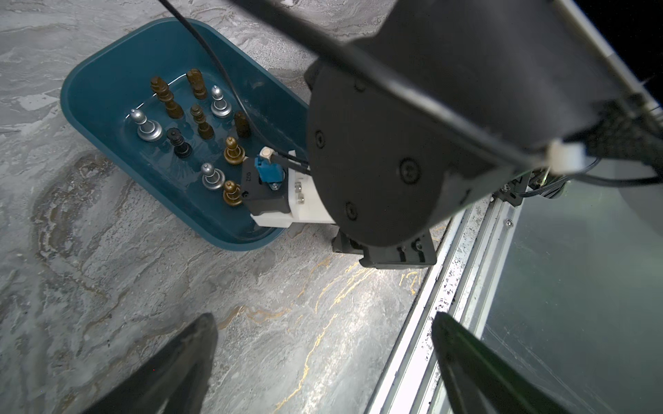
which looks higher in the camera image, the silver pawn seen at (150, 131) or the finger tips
The silver pawn seen at (150, 131).
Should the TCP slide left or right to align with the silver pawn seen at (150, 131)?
Left.
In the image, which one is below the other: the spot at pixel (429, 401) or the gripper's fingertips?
The spot at pixel (429, 401).
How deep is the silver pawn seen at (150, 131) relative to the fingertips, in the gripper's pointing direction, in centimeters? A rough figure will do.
~20 centimeters.
